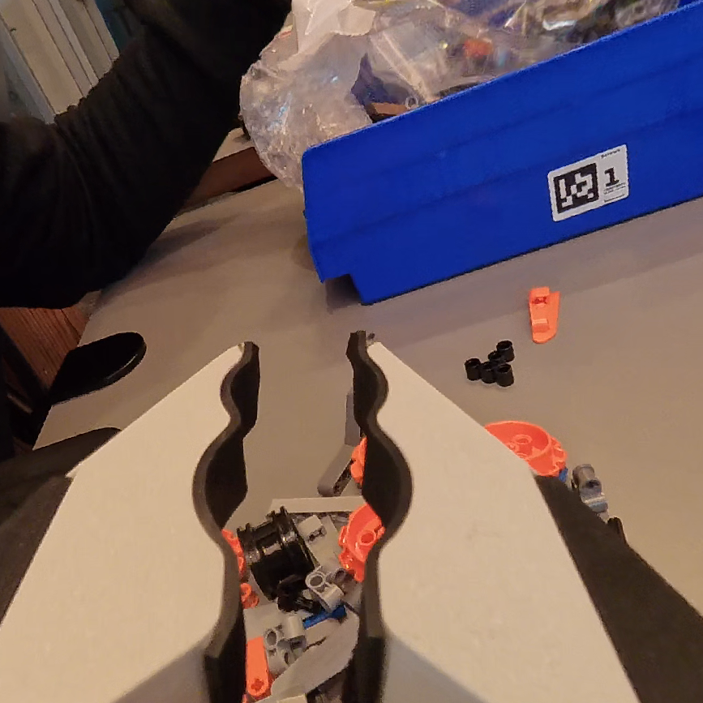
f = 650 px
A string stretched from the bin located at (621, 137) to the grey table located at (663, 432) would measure 6.7 inches.
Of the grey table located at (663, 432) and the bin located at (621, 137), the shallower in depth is the grey table.
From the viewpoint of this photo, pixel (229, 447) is 3.9 inches away.
